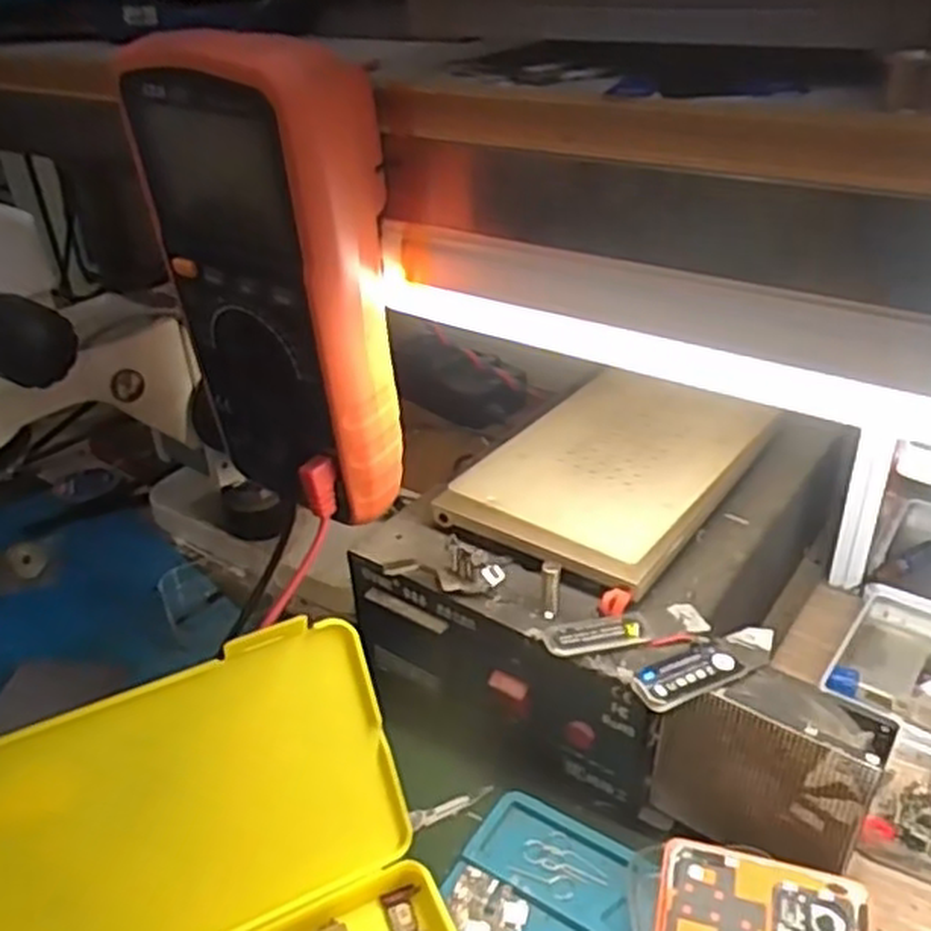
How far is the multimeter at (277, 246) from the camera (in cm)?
31.5
